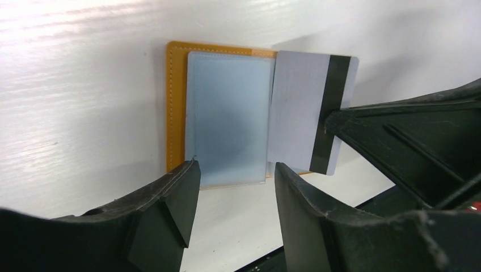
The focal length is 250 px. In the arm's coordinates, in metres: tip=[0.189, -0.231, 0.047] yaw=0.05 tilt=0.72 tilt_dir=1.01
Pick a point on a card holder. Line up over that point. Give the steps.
Card holder: at (229, 79)
Going straight down, the gripper lands at: (217, 149)
Offset right in the image ≈ 0.009 m
Offset up in the image ≈ 0.050 m
Image right, in the arm's axes = (cos(yaw), sin(yaw)) = (cos(0.05), sin(0.05)) = (0.999, 0.050)
Image up, in the arm's axes = (-sin(yaw), cos(yaw)) = (-0.050, 0.999)
Move = offset right * image right + offset up * image up = 0.009 * (0.999, 0.050) + 0.050 * (-0.050, 0.999) = (0.006, 0.050) m
Goal = tip + move = (0.189, -0.231) + (0.006, 0.050) = (0.195, -0.181) m
Length of the move = sqrt(0.006^2 + 0.050^2) = 0.050 m
Already lined up (within 0.02 m)? 0.050 >= 0.02, so no
